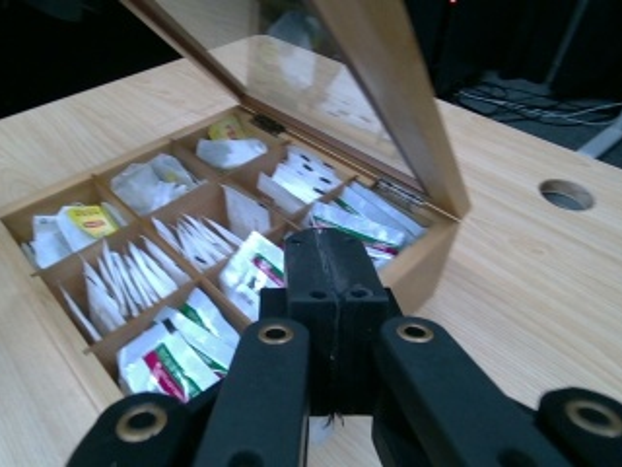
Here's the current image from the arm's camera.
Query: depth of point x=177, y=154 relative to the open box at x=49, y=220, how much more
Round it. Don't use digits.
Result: six centimetres
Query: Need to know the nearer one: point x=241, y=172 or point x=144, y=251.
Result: point x=144, y=251
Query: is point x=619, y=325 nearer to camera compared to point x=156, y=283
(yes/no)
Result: no
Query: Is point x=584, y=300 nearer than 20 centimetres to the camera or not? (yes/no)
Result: no
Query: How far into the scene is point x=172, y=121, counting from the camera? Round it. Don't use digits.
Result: fifty-one centimetres
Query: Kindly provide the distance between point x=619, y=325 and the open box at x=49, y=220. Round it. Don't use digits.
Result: forty-one centimetres
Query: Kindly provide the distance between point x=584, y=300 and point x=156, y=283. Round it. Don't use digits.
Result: thirty-one centimetres
